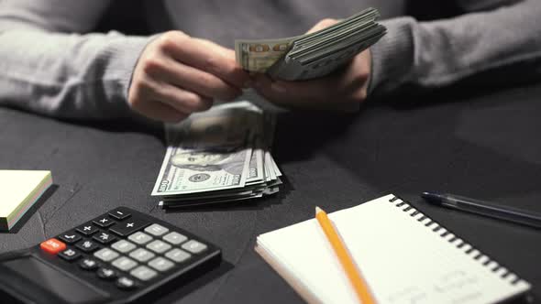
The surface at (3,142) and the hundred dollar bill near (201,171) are 20.2 cm apart.
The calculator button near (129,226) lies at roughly 54.1 cm from the camera.
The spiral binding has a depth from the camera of 51.1 cm.
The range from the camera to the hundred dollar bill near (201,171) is 61.9 cm.
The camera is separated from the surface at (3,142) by 71.4 cm.
